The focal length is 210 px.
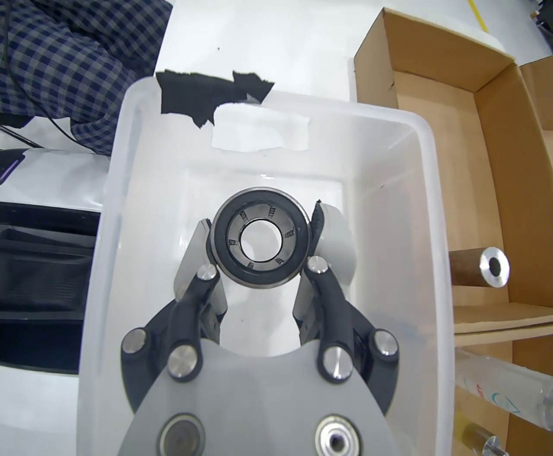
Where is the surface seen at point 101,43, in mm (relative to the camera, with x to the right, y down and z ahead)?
(-315, -337, 359)

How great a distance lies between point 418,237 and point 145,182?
0.609 feet

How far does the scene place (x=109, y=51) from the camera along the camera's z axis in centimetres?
37.2

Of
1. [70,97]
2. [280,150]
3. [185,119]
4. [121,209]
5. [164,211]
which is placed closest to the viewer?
[121,209]

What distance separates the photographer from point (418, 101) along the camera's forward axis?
26.3 centimetres

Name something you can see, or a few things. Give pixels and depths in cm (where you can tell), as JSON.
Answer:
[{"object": "clear plastic bin", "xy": [389, 172]}, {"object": "metal cylinder", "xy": [479, 267]}, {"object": "bearing", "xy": [224, 239], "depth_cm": 10.8}]

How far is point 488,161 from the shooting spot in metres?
0.260

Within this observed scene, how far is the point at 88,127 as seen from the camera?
35.2cm

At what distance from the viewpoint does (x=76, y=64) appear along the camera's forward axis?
11.39 inches

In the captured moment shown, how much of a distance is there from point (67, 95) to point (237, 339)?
44.2 centimetres

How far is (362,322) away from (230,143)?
153 mm

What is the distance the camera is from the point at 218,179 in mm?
210

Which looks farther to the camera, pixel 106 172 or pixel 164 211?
pixel 106 172

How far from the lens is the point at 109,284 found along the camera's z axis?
10.2 cm

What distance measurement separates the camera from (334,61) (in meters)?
0.263

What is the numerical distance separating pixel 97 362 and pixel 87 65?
421 mm

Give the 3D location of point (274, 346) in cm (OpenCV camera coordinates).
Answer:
(0.5, 11.8, 18.9)

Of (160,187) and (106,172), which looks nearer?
(160,187)
